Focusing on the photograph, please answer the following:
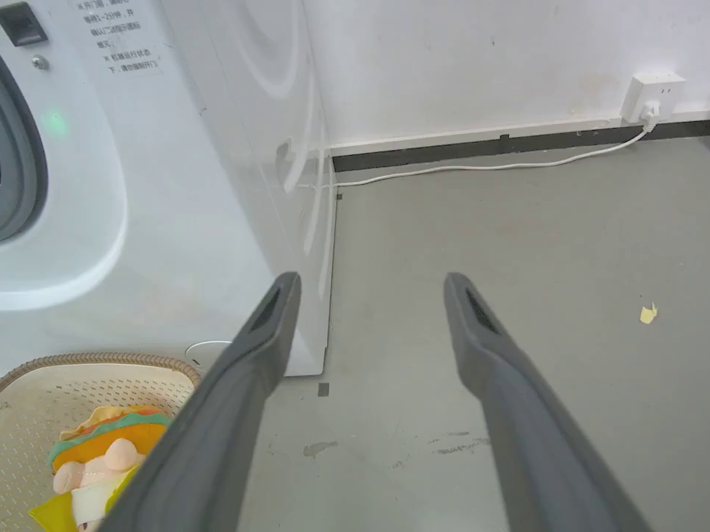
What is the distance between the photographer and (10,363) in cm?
51.0

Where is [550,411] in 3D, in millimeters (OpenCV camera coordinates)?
(36, 27, 66)

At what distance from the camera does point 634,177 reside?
742 millimetres

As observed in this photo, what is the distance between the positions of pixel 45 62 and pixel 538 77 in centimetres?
79.9

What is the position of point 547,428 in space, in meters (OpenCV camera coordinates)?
(0.034, 0.029, 0.063)

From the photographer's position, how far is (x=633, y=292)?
574mm

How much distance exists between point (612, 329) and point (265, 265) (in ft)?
1.736

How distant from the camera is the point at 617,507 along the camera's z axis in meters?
0.051

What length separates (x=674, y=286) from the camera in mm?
570

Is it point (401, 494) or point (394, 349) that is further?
point (394, 349)

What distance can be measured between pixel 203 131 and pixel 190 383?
1.006 ft

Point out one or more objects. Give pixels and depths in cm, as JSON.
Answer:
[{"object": "basket", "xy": [91, 360], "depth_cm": 44.4}, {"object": "wall socket", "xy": [654, 96], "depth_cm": 70.7}]

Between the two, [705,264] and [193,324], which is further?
[705,264]

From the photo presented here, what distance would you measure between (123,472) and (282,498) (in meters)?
0.191

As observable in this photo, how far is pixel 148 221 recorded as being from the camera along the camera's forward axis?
298 millimetres

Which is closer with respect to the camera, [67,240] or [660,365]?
[67,240]

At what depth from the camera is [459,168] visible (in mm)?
838

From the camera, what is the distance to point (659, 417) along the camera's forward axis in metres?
0.448
